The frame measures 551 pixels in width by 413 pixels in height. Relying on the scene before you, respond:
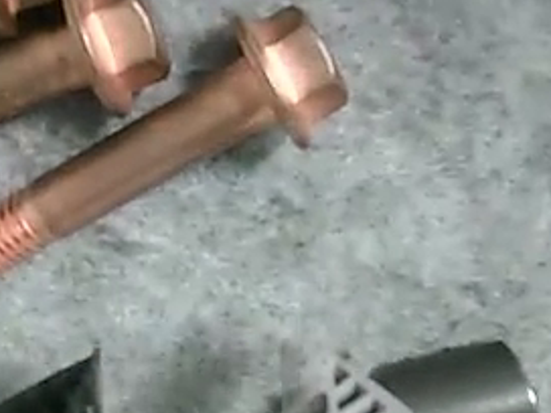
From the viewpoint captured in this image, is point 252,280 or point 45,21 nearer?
point 45,21

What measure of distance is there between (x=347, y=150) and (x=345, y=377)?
0.035m

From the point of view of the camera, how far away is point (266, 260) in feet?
0.478

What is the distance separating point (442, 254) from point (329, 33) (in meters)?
0.040

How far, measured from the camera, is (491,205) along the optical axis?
5.74 inches

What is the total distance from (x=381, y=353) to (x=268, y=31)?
5.8 centimetres

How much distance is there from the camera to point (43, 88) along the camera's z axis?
0.127 meters

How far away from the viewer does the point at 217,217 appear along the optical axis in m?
0.142

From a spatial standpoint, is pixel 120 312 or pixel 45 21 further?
pixel 120 312

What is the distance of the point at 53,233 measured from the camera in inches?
5.41

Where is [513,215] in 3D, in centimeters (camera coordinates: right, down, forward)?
(3.6, 0.1, 14.7)

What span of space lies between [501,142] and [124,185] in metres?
0.056

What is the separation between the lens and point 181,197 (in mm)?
140

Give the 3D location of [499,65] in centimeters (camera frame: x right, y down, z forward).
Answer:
(3.1, -2.0, 13.7)

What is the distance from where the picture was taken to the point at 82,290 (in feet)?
0.476

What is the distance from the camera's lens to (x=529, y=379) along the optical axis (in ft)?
0.520

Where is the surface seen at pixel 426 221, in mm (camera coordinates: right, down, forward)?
(23, 2, 145)

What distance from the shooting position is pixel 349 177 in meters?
0.141

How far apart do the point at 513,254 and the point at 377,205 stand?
0.023m

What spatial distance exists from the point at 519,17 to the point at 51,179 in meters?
0.070
